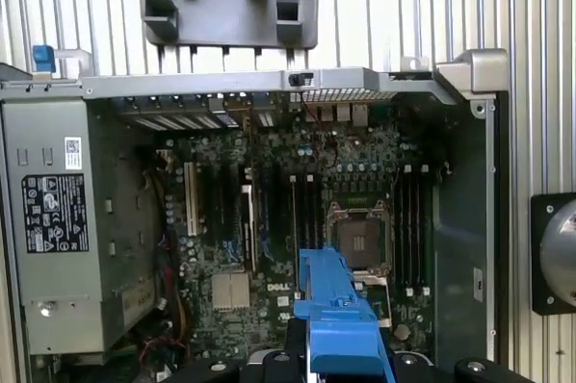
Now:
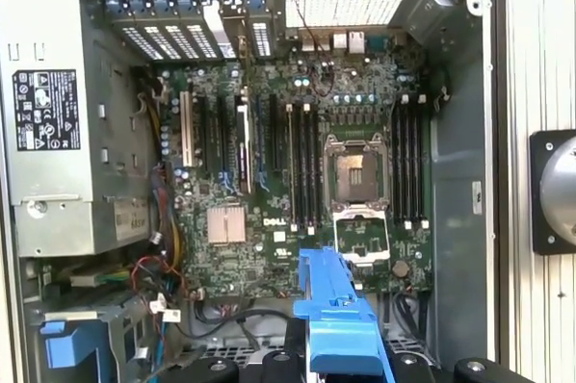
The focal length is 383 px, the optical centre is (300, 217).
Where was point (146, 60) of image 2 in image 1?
[150, 132]
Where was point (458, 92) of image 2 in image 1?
[461, 169]
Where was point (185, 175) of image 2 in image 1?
[190, 243]
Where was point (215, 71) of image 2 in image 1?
[219, 139]
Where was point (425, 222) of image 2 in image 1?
[426, 289]
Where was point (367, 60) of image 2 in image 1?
[370, 129]
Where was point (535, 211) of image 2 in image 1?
[534, 271]
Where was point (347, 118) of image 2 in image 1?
[350, 186]
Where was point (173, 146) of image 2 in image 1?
[178, 214]
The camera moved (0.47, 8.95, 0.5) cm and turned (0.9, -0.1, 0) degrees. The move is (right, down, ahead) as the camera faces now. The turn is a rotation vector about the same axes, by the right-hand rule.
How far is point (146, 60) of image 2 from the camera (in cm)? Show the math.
In image 1: (150, 132)
Lens distortion: small
Corrected for the turn = (150, 132) rotated by (-0.9, 0.1, 0) degrees = (151, 138)
Parallax in y = 138 - 60 = 78 px
Pixels from centre = 138 - 217 = -79 px
Depth = (focal length * move down - pixels from centre * move ahead) / parallax = (383 * 8.95 - (-79) * 0.5) / 78 = (3427.85 - (-39.5)) / 78 = 3467.35 / 78 = 44.5 cm
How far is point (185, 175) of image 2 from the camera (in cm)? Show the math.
In image 1: (190, 243)
Lens distortion: small
Corrected for the turn = (190, 243) rotated by (-0.9, 0.1, 0) degrees = (191, 249)
Parallax in y = 249 - 175 = 74 px
Pixels from centre = 249 - 217 = 32 px
Depth = (focal length * move down - pixels from centre * move ahead) / parallax = (383 * 8.95 - 32 * 0.5) / 74 = (3427.85 - 16) / 74 = 3411.85 / 74 = 46.1 cm
